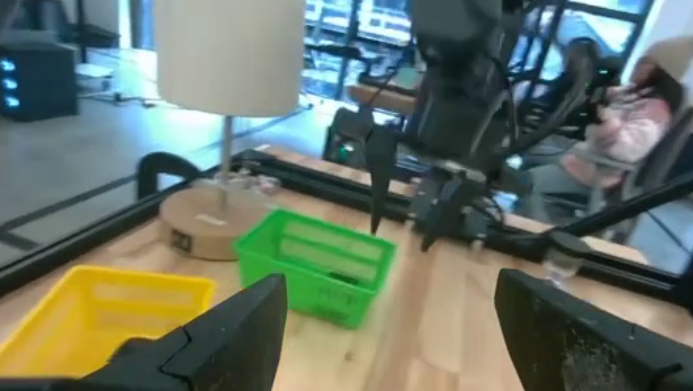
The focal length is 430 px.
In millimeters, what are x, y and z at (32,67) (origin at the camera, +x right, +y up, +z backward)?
(-2166, 879, -2995)

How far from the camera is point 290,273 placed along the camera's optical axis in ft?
1.333

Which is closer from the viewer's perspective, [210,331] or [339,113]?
[210,331]

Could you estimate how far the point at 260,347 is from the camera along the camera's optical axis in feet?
0.272

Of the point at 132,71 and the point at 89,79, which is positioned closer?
the point at 89,79

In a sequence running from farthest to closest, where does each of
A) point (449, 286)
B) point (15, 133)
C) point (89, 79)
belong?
point (89, 79) > point (15, 133) > point (449, 286)

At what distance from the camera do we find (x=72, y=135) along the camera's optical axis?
298.4 centimetres

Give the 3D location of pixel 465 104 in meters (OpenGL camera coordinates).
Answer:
(0.097, 0.074, -0.345)

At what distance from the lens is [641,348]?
63mm

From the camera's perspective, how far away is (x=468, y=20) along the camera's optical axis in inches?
11.39

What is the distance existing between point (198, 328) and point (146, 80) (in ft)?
15.416

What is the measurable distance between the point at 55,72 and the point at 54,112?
0.935ft

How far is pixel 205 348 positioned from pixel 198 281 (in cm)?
30.4

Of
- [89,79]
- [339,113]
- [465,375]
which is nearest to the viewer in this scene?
[339,113]

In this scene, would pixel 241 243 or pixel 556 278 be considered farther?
pixel 556 278

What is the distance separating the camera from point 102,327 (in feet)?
1.135

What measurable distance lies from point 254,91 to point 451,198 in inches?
8.58

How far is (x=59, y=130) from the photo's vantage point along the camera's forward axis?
9.950ft

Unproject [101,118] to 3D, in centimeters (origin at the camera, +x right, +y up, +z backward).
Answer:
(-192.4, 60.0, -339.4)

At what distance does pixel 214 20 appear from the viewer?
15.66 inches

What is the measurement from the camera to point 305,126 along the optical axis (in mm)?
3693

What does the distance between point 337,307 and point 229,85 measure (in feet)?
0.781

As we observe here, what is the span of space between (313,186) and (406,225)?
166mm
